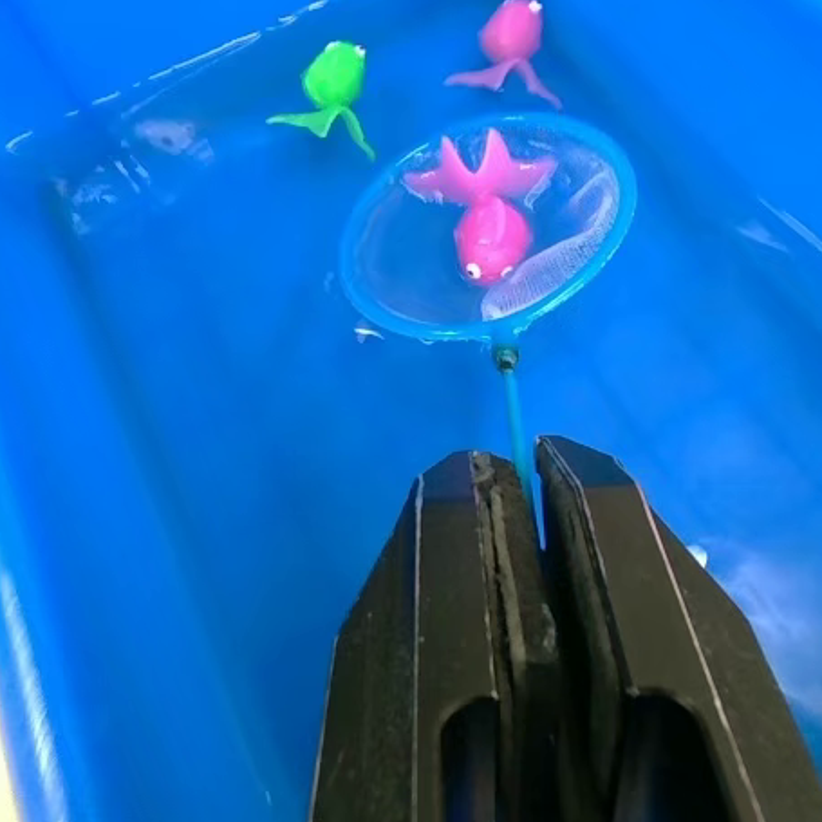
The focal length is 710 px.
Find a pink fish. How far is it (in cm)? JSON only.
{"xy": [488, 239], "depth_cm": 16.5}
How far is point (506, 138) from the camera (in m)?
0.17
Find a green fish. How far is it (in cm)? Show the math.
Position in the image: (326, 73)
Opposite edges: (321, 138), (354, 44)
Size in pixels = √((354 - 321)² + (138 - 44)²) = 100 px
True size ≈ 2.9 cm
Distance from the camera = focal length × true size / size in pixels = 710 × 2.9 / 100 = 20.6 cm
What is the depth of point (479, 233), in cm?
16.6
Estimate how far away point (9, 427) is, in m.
0.13
